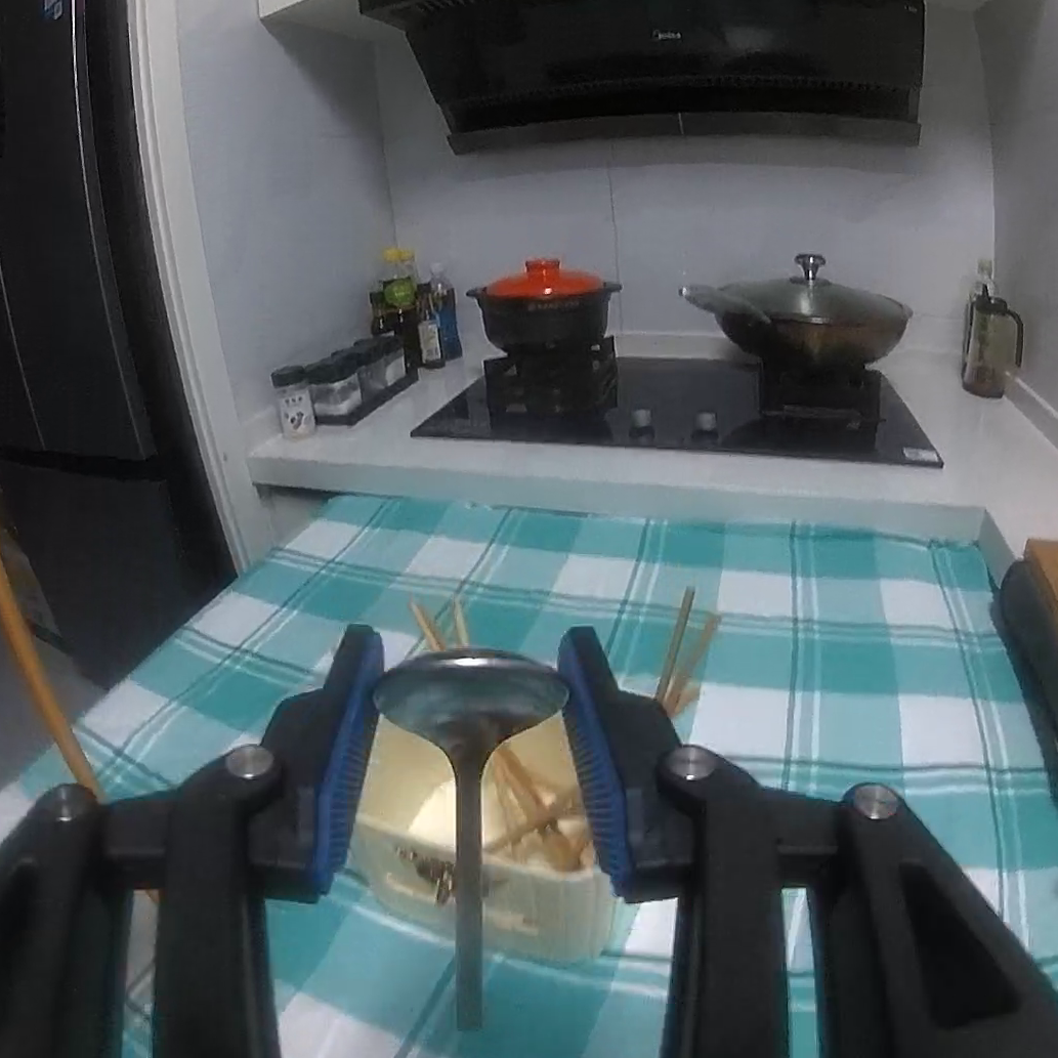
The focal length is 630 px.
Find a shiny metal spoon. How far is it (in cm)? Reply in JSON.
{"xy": [464, 703], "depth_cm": 9.8}
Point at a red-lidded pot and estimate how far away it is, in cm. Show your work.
Position in the image: (538, 309)
Edges: (480, 309), (609, 298)
Size in pixels = √((609 - 480)² + (309 - 298)²) = 129 px
Real size ≈ 20.2 cm
Distance = focal length × real size / size in pixels = 630 × 20.2 / 129 = 98.7 cm
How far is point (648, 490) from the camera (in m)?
0.707
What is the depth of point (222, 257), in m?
0.855
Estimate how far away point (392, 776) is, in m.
0.360
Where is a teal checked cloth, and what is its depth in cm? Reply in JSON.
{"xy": [856, 661], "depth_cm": 46.0}
